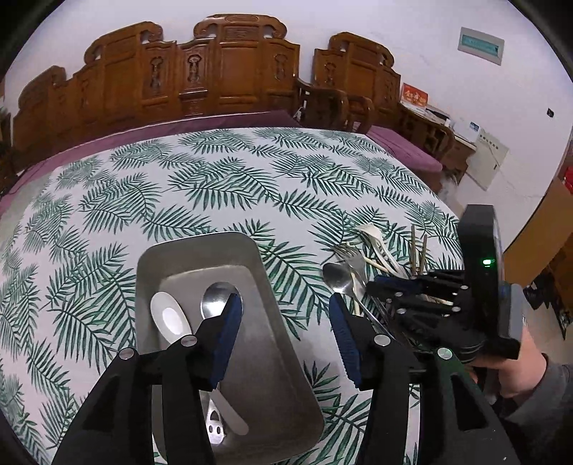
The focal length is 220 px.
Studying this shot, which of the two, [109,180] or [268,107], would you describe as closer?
[109,180]

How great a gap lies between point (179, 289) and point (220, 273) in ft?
0.169

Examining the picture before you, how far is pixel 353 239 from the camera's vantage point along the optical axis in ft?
1.047

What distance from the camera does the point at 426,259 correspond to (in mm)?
312

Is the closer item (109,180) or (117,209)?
(117,209)

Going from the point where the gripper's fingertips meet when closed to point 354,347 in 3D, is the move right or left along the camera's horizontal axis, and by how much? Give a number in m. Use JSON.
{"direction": "right", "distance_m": 0.027}

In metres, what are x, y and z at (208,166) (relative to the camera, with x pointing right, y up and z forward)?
(-0.158, 0.157, 0.410)

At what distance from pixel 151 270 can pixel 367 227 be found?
286 mm

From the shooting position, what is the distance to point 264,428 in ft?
0.468

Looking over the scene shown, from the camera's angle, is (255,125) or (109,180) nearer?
(109,180)

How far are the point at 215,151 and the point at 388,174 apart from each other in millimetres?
430

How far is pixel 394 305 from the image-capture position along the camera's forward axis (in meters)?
0.193

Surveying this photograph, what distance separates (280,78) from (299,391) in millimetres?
1376

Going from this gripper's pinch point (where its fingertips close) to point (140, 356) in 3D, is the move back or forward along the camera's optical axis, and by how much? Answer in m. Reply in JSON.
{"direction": "back", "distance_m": 0.063}

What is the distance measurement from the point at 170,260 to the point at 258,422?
18.6 centimetres

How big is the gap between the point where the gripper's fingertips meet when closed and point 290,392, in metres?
0.111

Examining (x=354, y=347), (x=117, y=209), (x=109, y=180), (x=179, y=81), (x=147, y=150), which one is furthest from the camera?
(x=179, y=81)

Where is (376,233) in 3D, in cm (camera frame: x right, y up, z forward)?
(12.9, 1.5, 29.4)

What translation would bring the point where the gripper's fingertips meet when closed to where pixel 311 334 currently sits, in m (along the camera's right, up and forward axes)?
(0.026, -0.060, 0.084)

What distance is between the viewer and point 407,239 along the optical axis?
33.8 centimetres

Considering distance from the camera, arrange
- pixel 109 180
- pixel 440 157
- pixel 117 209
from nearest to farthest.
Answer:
1. pixel 117 209
2. pixel 109 180
3. pixel 440 157

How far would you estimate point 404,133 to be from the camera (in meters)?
1.268

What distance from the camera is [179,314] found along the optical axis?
0.616 feet

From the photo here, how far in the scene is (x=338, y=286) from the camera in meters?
0.257

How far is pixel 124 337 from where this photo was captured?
0.173 metres

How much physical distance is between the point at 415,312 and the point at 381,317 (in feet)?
0.251

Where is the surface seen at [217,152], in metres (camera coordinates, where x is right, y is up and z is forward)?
(-0.157, 0.210, 0.458)
